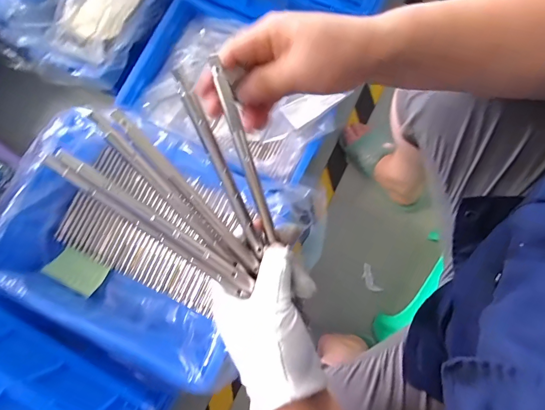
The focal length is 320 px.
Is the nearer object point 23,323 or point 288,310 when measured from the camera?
point 288,310

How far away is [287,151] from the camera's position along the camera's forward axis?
0.627 m

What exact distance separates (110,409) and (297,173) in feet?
1.535

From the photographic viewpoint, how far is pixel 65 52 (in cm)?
65.6

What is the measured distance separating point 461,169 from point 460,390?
0.252 metres

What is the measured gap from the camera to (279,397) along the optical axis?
7.84 inches

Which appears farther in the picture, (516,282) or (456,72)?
(456,72)

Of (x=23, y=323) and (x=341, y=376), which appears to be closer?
(x=341, y=376)

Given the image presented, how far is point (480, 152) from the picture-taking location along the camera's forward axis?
0.344m

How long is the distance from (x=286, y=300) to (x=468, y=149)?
286 millimetres

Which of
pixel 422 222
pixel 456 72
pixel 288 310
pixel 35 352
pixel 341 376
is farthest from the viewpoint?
pixel 422 222

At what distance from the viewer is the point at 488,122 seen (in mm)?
326

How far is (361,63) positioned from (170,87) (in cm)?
56.2

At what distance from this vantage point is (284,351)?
0.665 ft

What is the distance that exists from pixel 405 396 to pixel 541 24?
1.098 ft

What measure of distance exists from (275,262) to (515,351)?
0.155 meters

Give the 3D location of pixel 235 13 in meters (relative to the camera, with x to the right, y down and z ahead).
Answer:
(-0.076, -0.398, 0.671)

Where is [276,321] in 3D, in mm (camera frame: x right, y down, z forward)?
(3, 74, 205)

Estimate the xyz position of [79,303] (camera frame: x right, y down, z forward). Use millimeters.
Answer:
(-313, 159, 522)

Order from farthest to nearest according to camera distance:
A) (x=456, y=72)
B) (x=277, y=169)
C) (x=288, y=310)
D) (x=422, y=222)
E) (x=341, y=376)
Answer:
1. (x=422, y=222)
2. (x=277, y=169)
3. (x=341, y=376)
4. (x=456, y=72)
5. (x=288, y=310)

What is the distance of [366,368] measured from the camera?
346 mm

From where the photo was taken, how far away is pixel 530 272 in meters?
0.212

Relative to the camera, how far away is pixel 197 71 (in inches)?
26.84
